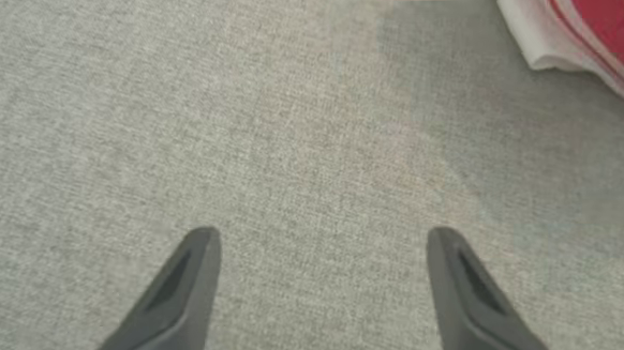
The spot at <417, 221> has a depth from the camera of 15.7 cm.
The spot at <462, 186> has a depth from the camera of 16.7 cm.
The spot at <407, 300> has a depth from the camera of 14.3 cm.
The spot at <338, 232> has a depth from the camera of 15.0 cm.
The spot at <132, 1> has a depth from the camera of 18.7 cm.
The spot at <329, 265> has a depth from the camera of 14.4 cm.
